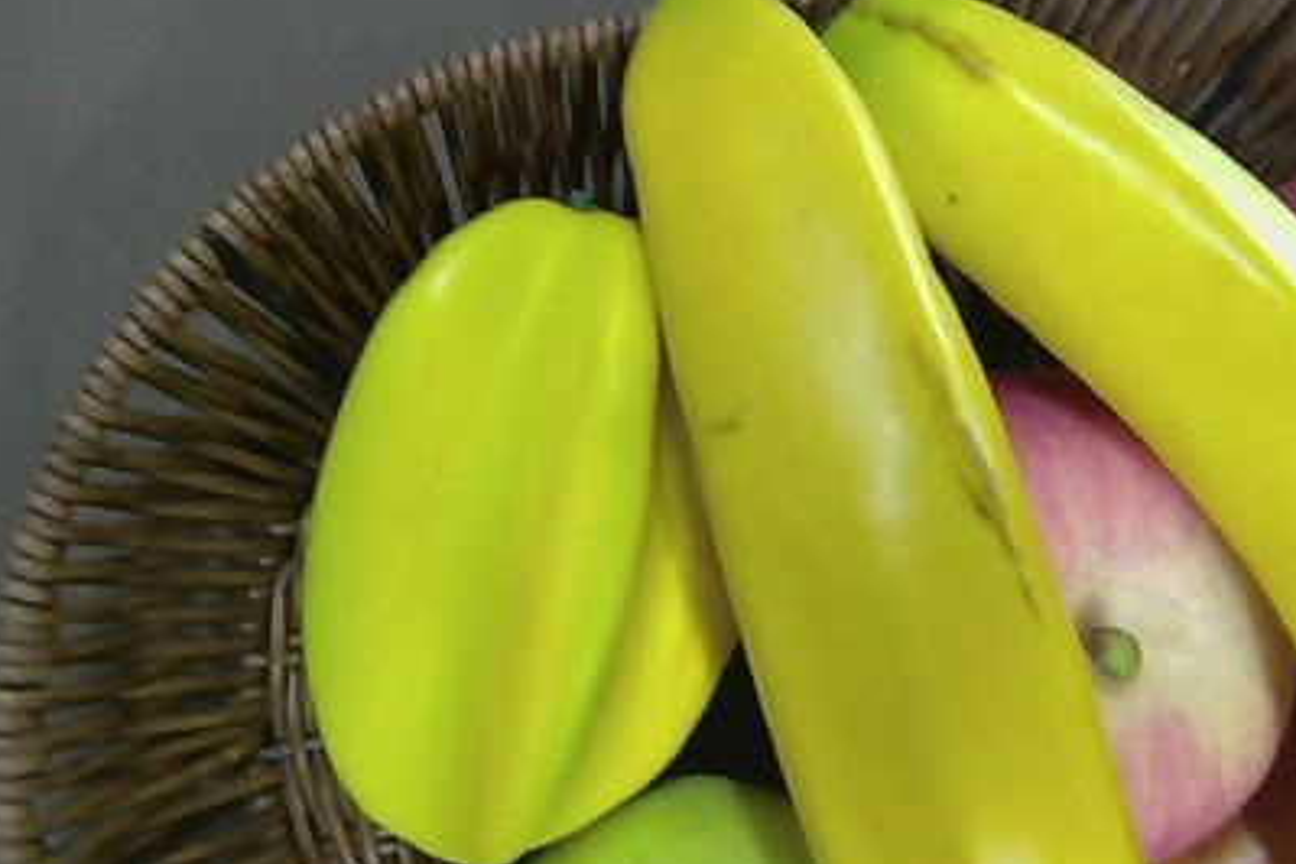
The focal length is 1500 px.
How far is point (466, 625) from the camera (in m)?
0.211
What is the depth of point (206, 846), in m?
0.255
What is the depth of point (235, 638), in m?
0.261
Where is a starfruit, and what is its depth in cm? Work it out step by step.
Pixel: (518, 615)
Edges: (425, 258), (564, 833)
Size in the image = sqrt((564 - 425)**2 + (833 - 258)**2) = 592 px
Real size ~ 8.9 cm
Distance = focal length * real size / size in the image = 1500 * 8.9 / 592 = 22.6 cm
